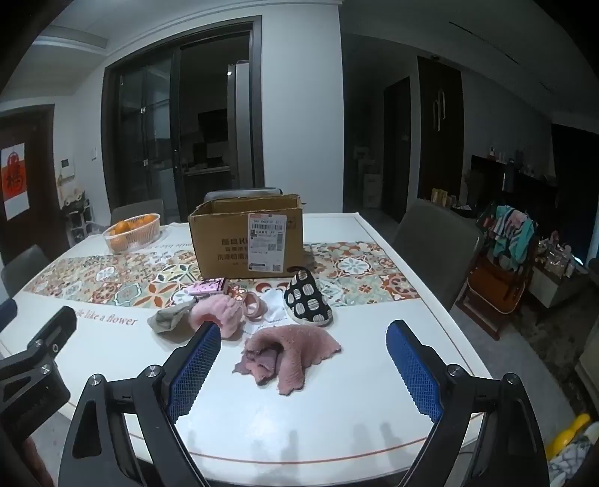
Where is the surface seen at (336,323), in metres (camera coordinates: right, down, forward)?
(0.055, 0.106, 0.365)

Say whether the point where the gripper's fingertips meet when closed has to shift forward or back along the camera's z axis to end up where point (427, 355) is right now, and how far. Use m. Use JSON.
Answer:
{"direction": "back", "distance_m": 0.052}

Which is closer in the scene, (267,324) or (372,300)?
(267,324)

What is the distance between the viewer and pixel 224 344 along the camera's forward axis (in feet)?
1.058

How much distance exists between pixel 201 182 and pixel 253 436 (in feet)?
12.535

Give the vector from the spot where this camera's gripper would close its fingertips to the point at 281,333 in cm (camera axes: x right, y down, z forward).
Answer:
(-2.8, 5.7, 14.5)

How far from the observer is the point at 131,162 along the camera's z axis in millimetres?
1541

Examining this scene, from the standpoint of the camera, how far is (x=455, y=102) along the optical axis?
185.5cm

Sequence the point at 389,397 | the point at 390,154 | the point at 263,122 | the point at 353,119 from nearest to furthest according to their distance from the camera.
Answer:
the point at 389,397, the point at 263,122, the point at 390,154, the point at 353,119

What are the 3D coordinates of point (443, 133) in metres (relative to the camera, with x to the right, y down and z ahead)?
(1.654, -1.469, 2.052)

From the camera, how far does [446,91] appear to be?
5.901 feet

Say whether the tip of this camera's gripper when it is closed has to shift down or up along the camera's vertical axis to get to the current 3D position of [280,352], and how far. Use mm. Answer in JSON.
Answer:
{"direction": "down", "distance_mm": 91}

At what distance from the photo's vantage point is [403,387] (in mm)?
244

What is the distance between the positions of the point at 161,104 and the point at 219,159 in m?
2.181

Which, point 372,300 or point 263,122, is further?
point 263,122

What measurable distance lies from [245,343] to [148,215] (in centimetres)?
73.1

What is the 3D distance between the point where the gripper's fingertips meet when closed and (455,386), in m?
0.089

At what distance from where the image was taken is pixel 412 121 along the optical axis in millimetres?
2269

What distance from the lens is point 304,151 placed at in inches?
60.32

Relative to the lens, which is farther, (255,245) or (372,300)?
(255,245)

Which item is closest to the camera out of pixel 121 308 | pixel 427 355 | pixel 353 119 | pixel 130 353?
pixel 427 355

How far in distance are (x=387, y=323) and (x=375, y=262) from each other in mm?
217

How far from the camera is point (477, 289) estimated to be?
1233 mm

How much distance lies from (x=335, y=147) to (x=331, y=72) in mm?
594

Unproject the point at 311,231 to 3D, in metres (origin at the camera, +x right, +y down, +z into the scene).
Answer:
(0.028, -0.087, 0.748)

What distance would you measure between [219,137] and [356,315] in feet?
12.675

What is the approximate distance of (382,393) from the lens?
0.241 metres
